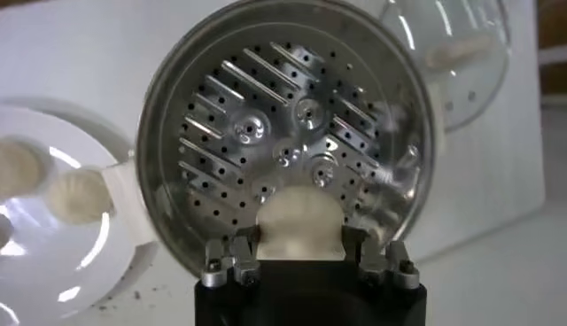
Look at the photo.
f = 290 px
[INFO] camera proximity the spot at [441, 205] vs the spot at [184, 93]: spot at [184, 93]
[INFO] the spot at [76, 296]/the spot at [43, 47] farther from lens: spot at [76, 296]
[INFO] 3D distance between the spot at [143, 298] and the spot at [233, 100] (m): 0.385
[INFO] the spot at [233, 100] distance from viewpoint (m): 0.316
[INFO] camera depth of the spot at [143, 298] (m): 0.482
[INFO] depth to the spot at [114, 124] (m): 0.425
